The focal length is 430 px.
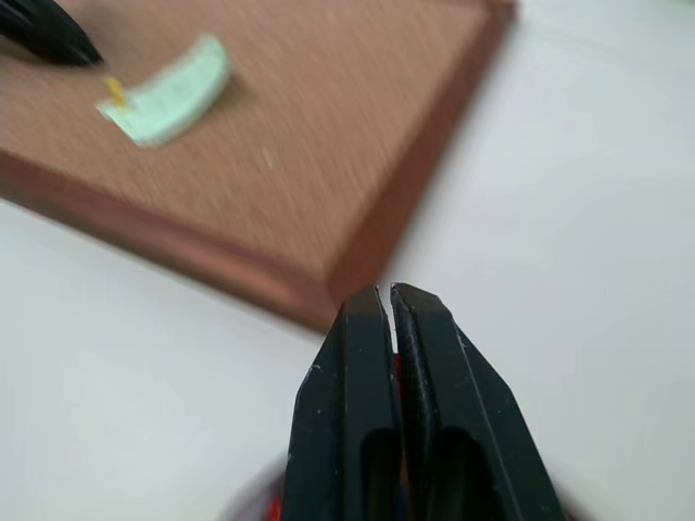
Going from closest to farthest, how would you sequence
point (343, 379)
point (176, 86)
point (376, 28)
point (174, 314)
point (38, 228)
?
point (343, 379)
point (174, 314)
point (38, 228)
point (176, 86)
point (376, 28)

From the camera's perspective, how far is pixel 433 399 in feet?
0.206

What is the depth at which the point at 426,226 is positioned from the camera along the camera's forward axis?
0.183m

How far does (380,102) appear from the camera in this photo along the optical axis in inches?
8.52

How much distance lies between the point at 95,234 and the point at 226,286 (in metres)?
0.069

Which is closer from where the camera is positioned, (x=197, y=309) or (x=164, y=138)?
(x=197, y=309)

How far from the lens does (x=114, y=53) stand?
25.4cm

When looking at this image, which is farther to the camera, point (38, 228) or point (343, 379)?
point (38, 228)

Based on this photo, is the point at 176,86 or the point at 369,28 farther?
the point at 369,28

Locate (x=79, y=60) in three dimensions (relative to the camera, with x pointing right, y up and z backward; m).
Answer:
(-0.152, 0.117, -0.246)

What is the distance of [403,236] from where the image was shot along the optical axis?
0.180 metres

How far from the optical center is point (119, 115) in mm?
215

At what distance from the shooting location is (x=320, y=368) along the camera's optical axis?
71mm

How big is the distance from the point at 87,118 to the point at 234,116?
76 mm

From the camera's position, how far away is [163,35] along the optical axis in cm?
26.6

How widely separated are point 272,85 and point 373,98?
55 mm

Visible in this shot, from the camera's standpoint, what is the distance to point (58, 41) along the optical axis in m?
0.240

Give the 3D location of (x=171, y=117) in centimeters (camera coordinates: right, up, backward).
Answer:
(-8.5, 7.1, -21.1)

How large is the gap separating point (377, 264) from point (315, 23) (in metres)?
0.186

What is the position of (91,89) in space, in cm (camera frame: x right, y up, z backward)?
(-13.7, 9.4, -23.3)

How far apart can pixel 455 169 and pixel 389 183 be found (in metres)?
0.040

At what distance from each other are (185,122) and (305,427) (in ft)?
0.623

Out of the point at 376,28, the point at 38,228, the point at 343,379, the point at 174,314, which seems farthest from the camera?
the point at 376,28
